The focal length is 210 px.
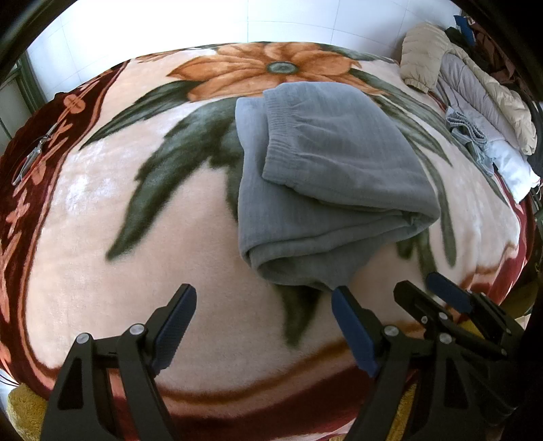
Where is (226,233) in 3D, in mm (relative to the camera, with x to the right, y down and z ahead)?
(-28, 1, 159)

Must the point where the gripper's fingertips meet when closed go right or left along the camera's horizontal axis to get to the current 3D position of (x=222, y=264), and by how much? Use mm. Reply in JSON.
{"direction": "left", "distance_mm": 29}

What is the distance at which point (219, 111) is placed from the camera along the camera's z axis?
241 mm

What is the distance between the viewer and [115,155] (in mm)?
208

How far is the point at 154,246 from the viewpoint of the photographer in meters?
0.151

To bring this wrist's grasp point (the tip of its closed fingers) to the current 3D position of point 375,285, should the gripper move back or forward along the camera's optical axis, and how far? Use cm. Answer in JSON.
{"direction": "forward", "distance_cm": 2.2}

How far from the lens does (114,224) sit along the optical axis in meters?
0.158

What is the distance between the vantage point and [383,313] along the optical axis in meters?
0.144

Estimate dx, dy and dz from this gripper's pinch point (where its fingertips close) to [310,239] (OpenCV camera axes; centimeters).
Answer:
(3.2, -2.9, 0.7)

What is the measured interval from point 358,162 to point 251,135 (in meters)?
0.092

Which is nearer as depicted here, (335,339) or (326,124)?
(335,339)

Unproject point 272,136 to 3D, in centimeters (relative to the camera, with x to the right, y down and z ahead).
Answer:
(0.7, -7.1, 14.3)

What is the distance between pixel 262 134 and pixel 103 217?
17.0 cm

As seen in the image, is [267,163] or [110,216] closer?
[267,163]

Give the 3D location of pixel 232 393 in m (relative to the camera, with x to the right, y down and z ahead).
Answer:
(-0.022, 0.115, 0.114)

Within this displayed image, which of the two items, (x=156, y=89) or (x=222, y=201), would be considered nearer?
(x=222, y=201)

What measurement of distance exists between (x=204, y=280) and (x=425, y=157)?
312 mm

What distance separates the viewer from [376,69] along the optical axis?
0.402 metres

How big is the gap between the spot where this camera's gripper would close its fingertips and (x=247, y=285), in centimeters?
1.9

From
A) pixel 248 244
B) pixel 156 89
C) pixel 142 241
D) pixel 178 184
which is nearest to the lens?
pixel 248 244

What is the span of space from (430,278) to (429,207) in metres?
0.075

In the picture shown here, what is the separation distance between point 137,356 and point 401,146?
0.231m

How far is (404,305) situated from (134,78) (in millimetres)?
642

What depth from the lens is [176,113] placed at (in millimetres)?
248

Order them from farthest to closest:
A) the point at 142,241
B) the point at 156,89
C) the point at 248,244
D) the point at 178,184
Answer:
the point at 156,89, the point at 178,184, the point at 142,241, the point at 248,244

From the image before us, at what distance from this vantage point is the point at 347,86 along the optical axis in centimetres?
18.4

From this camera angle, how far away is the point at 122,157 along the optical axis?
0.204 meters
